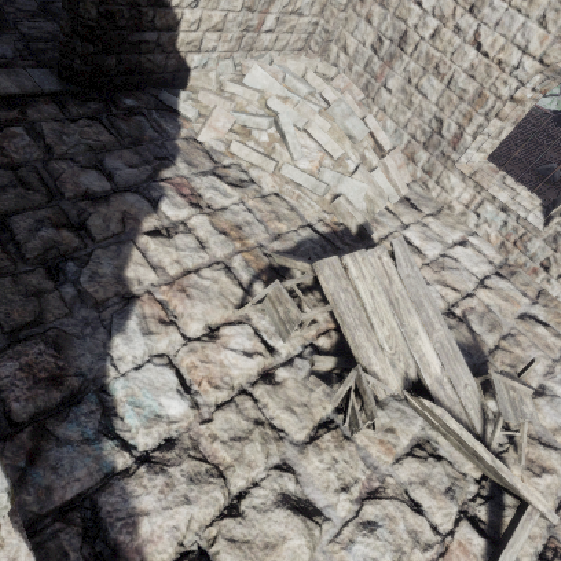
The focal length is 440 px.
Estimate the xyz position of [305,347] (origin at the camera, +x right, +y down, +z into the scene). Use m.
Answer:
(0.32, 0.84, 5.90)

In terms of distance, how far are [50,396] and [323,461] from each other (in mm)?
2925

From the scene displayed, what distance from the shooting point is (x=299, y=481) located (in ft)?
15.8

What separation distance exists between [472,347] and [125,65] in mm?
7465

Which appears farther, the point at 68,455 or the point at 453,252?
the point at 453,252

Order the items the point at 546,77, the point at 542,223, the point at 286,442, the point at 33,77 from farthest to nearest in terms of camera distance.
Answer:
the point at 542,223, the point at 546,77, the point at 33,77, the point at 286,442

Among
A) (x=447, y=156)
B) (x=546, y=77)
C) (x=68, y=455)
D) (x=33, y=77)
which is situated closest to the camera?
(x=68, y=455)

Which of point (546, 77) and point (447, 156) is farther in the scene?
point (447, 156)

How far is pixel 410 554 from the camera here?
4.83m

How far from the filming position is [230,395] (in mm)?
5111

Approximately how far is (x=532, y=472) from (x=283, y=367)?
3462 millimetres

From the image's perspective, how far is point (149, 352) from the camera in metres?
5.05

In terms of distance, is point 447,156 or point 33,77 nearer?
point 33,77

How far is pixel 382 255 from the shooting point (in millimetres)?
6050

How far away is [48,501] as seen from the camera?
392 centimetres

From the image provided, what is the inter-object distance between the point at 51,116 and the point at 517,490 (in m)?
7.97

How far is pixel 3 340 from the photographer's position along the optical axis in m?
4.48

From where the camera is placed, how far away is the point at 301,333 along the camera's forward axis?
19.4 feet

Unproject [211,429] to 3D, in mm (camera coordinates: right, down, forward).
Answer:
(-738, 1535, 4802)

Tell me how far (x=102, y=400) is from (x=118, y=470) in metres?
0.69

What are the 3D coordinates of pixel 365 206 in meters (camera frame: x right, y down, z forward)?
(1.59, -1.43, 8.28)

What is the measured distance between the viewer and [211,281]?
5.97 m

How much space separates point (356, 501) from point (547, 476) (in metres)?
2.86
